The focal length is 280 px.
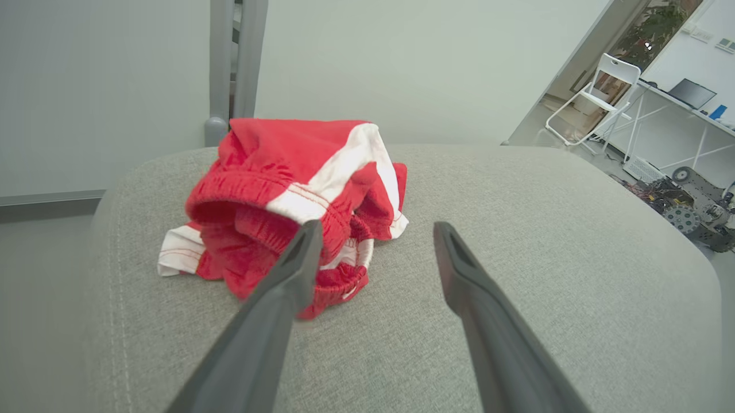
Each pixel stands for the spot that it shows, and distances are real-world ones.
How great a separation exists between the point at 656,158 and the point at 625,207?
3100mm

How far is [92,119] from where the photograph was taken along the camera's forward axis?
0.431 m

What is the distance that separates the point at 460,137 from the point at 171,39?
0.816 m

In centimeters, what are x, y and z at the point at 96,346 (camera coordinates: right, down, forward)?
(-17.6, 9.2, 17.5)

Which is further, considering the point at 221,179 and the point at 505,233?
the point at 505,233

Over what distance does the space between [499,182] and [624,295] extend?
21.1cm

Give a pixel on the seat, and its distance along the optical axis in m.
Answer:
[516,258], 0.303 m

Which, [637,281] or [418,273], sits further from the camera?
[637,281]

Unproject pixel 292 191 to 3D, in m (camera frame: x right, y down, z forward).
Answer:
(-0.036, -0.006, 0.138)

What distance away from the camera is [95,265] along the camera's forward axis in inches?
8.36

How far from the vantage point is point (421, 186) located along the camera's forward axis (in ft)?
1.166

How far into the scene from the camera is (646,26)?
9.360 feet

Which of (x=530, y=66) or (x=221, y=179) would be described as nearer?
(x=221, y=179)

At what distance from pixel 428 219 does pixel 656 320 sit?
0.297 m

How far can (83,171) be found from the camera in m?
0.477

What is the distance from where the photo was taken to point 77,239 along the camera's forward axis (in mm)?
501

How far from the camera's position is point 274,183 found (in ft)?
0.458

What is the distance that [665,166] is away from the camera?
2.571 meters
